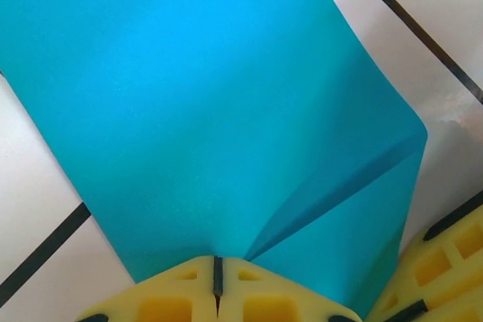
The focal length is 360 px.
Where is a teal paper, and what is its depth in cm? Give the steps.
Pixel: (185, 65)
Opposite edges: (76, 187), (343, 18)
Span in pixels = √((343 − 76)² + (187 − 18)²) = 316 px
True span ≈ 9.4 cm
Distance = focal length × true span ÷ span in pixels = 360 × 9.4 ÷ 316 = 10.7 cm
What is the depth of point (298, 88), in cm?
10.7
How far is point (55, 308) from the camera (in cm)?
8.9
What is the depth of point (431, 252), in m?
0.097
